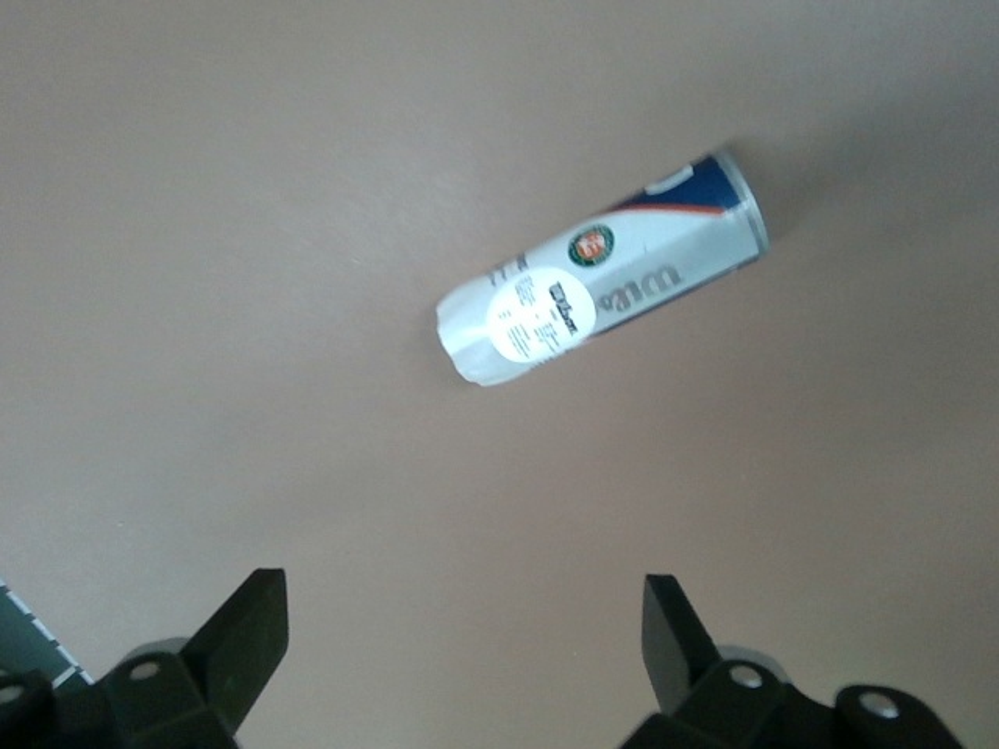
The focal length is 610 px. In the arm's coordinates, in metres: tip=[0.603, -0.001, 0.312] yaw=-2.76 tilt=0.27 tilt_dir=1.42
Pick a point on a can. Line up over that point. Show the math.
Can: at (601, 292)
Going straight down, the gripper lands at: (540, 356)
Offset right in the image: about 0.038 m
Offset up in the image: about 0.044 m
Image right, in the arm's axes = (cos(yaw), sin(yaw)) = (cos(-2.76), sin(-2.76)) = (-0.928, -0.372)
Image up, in the arm's axes = (-sin(yaw), cos(yaw)) = (0.372, -0.928)
Move = offset right * image right + offset up * image up = 0.038 * (-0.928, -0.372) + 0.044 * (0.372, -0.928) = (-0.019, -0.055) m
New position = tip + move = (0.603, -0.001) + (-0.019, -0.055) = (0.584, -0.056) m
Length of the move = sqrt((-0.019)^2 + (-0.055)^2) = 0.058 m
Lined up before the move (within 0.02 m)? 0.058 >= 0.02, so no
